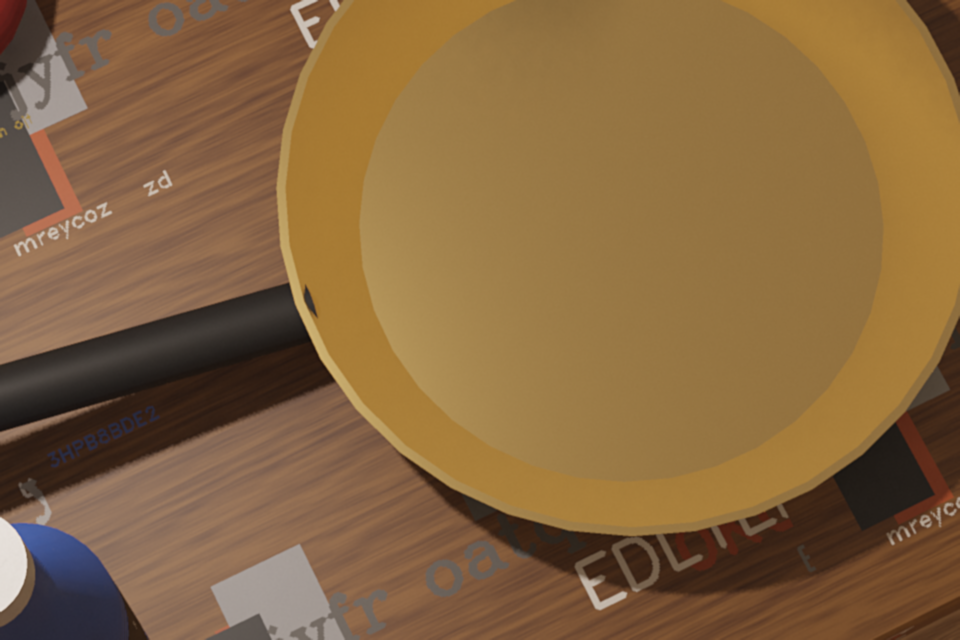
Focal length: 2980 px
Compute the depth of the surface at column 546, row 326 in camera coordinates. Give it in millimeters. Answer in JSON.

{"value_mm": 1045}

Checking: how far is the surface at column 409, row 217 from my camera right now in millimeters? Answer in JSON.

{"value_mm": 1055}

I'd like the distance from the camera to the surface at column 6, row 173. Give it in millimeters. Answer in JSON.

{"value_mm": 1062}

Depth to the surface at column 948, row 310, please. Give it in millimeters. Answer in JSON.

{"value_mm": 1007}

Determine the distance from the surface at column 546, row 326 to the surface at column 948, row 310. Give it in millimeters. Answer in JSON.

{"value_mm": 140}

